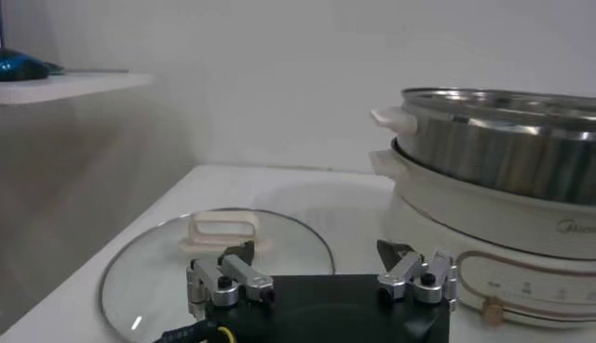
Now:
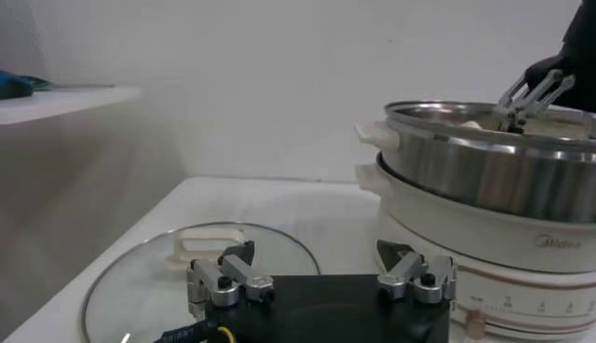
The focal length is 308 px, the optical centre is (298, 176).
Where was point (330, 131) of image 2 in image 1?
[342, 120]
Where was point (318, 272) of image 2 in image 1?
[330, 260]
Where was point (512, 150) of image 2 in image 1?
[536, 131]
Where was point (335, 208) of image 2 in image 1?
[347, 196]
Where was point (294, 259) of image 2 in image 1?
[307, 246]
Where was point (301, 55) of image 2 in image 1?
[314, 41]
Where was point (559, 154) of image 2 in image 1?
[585, 134]
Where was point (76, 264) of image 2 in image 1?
[90, 249]
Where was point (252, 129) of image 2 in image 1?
[264, 116]
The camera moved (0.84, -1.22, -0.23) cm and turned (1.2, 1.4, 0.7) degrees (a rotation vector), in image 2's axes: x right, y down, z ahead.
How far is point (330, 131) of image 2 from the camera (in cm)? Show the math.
Match in image 1: (342, 120)
Lens distortion: small
Without the rotation = (342, 120) rotated by (-1.2, -1.4, -0.7) degrees = (334, 126)
Parallax in y = 126 - 131 = -5 px, too small to triangulate
Estimated depth ≈ 72.5 cm
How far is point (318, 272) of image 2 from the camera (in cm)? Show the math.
Match in image 1: (330, 260)
Lens distortion: small
Without the rotation = (330, 260) rotated by (-1.2, -1.4, -0.7) degrees = (324, 266)
Parallax in x = 324 - 318 = 6 px, too small to triangulate
Estimated depth ≈ 42.9 cm
